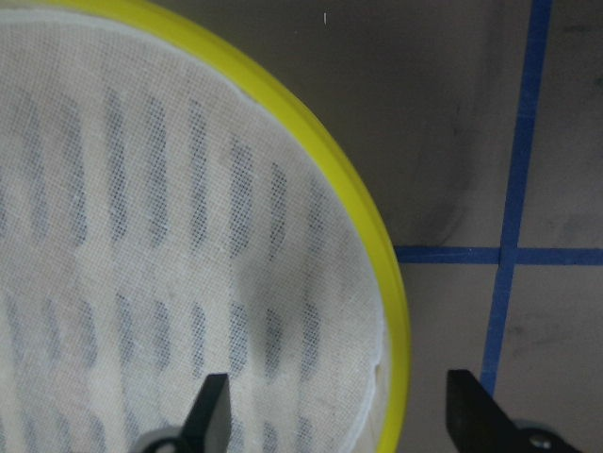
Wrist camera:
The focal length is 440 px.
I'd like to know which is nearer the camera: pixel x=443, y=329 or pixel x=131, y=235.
Pixel x=131, y=235

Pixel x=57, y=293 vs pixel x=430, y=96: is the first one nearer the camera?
Yes

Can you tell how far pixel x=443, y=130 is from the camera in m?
Approx. 0.228m

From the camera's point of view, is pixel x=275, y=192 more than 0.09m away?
Yes

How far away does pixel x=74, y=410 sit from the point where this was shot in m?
Approx. 0.177m

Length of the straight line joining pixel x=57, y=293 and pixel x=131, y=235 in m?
Approx. 0.038m

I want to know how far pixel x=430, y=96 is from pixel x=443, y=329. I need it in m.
Approx. 0.133m

